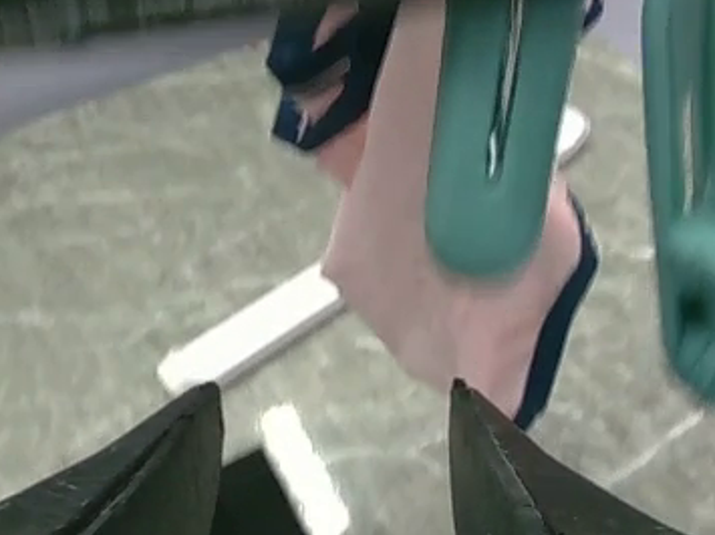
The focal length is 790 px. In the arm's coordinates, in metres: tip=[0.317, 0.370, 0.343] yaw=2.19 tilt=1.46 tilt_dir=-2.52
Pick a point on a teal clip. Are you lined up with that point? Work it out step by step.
Teal clip: at (508, 39)
Spot straight below the gripper: (331, 403)
Offset right in the picture ≈ 0.023 m
Offset up in the picture ≈ 0.007 m
Picture right, in the arm's axes = (cos(yaw), sin(yaw)) = (cos(2.19), sin(2.19)) = (-0.580, 0.814)
Picture up, in the arm's axes = (-sin(yaw), cos(yaw)) = (-0.814, -0.580)
Move = offset right * picture right + offset up * picture up = 0.023 * (-0.580, 0.814) + 0.007 * (-0.814, -0.580) = (-0.019, 0.015) m
New position = tip + move = (0.317, 0.370) + (-0.019, 0.015) = (0.298, 0.385) m
Length of the move = sqrt((-0.019)^2 + 0.015^2) = 0.024 m
Lined up (within 0.02 m)? 0.024 >= 0.02, so no
